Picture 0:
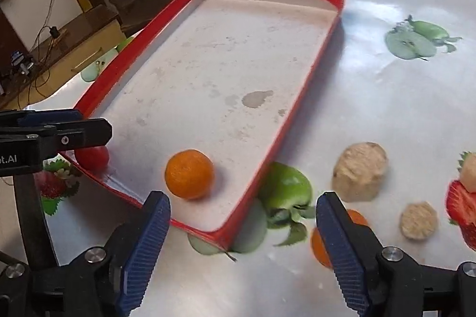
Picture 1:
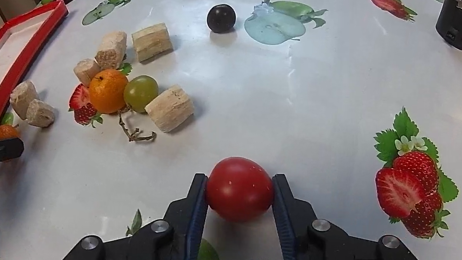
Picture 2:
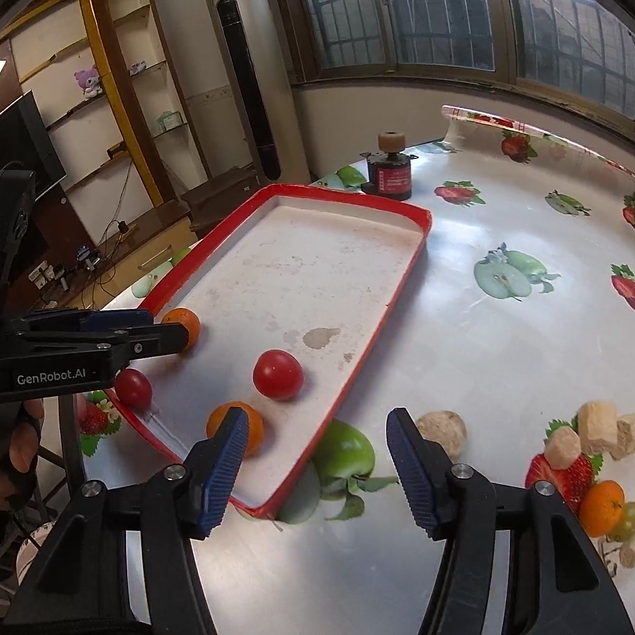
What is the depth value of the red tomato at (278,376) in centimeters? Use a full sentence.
Along the camera's viewing axis, the red tomato at (278,376) is 18.3 cm out.
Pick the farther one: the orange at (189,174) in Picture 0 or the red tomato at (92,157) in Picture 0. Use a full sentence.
Looking at the orange at (189,174) in Picture 0 and the red tomato at (92,157) in Picture 0, the one further back is the red tomato.
